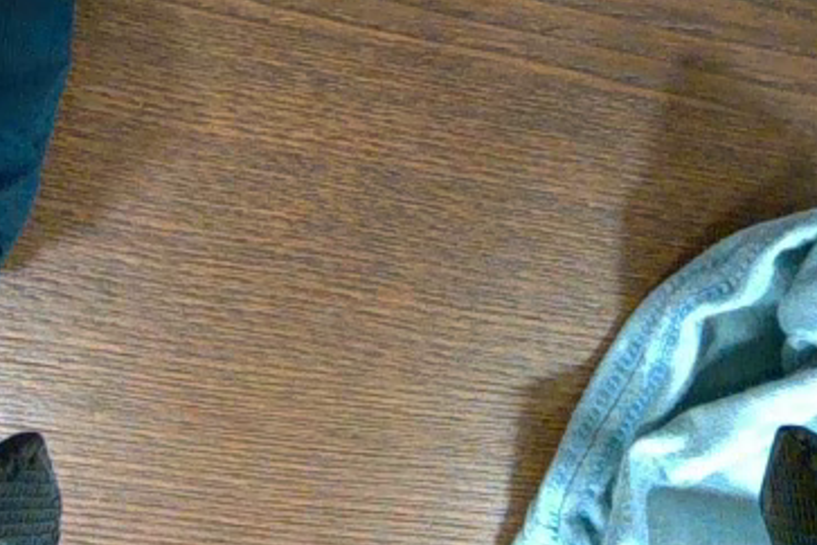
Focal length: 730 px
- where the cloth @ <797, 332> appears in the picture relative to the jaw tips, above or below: Above.
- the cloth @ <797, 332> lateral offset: Right: 77 mm.
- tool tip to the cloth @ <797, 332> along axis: 50 mm.
